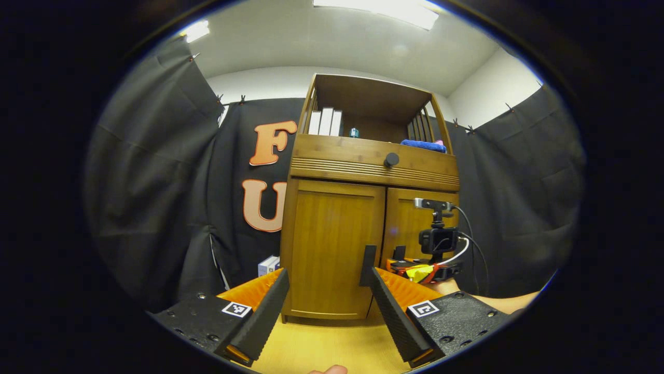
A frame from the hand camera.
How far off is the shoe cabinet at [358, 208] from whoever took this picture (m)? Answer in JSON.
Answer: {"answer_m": 0.443}
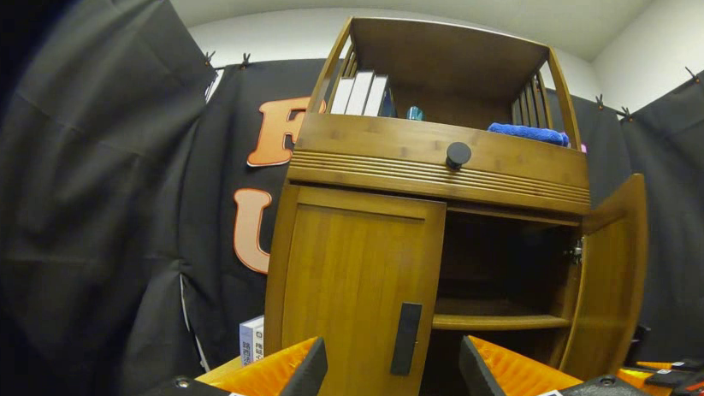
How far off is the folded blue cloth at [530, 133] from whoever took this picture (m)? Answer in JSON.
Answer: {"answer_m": 0.447}
